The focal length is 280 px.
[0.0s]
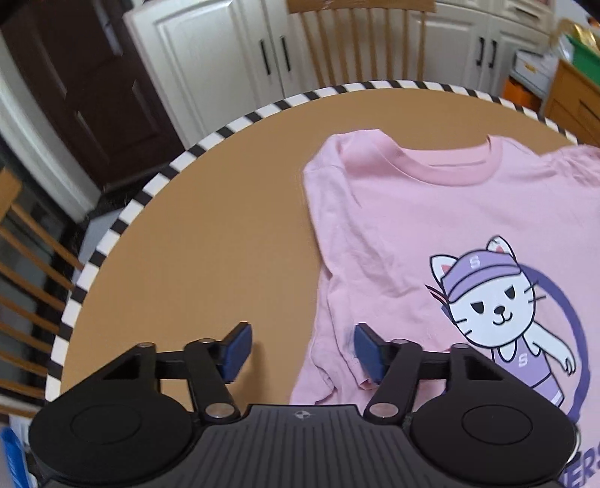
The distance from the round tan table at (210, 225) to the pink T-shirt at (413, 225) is one hundred ninety-nine millimetres.
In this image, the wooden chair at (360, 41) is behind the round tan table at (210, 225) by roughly four hundred sixty-six millimetres.
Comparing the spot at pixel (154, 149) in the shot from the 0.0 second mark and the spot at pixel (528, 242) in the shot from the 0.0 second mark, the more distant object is the spot at pixel (154, 149) in the shot from the 0.0 second mark.
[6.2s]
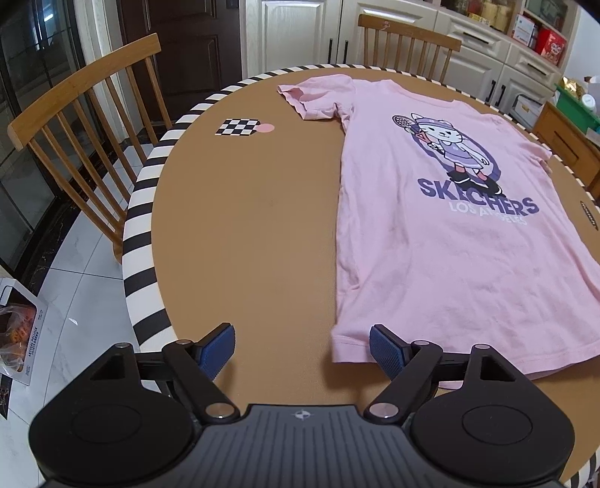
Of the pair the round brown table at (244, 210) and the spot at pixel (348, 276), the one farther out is the round brown table at (244, 210).
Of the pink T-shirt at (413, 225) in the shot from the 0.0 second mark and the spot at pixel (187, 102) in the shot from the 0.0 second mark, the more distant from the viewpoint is the spot at pixel (187, 102) in the shot from the 0.0 second mark.
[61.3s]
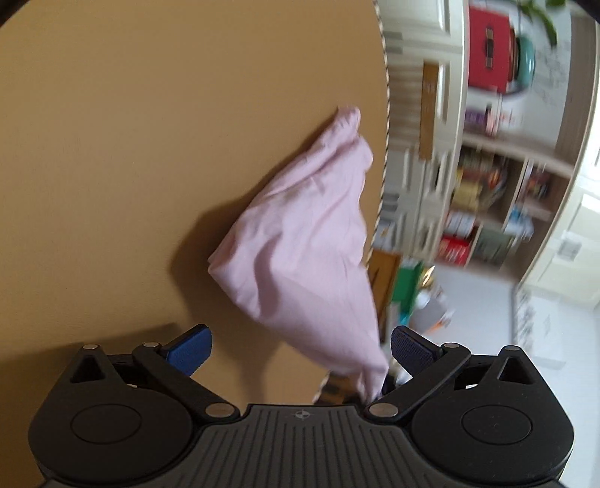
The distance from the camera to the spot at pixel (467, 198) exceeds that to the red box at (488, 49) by six hundred ten millimetres.
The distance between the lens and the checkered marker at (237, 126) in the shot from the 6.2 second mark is three hundred eighty-five millimetres.
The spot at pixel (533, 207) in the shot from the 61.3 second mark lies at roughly one thousand one hundred fifty-eight millimetres from the camera.
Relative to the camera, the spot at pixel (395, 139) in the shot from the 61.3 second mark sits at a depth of one thousand one hundred forty millimetres.
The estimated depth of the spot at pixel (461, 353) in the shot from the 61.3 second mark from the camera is eighty-three millimetres.
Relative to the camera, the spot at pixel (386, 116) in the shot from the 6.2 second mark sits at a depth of four hundred thirteen millimetres.
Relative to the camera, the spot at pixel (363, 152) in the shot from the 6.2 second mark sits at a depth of three hundred forty-three millimetres.
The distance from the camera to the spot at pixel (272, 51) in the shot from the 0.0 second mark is eight hundred seventeen millimetres.
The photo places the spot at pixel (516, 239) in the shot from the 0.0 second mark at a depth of two hundred seventeen millimetres.
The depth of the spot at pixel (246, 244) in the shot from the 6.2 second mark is two hundred sixty-one millimetres.
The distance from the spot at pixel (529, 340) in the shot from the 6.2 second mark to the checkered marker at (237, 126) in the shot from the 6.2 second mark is four hundred sixty-three millimetres.
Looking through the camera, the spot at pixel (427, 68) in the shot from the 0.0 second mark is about eight hundred seventy-three millimetres away.
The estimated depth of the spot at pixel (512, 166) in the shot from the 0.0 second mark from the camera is two hundred sixty-one millimetres.
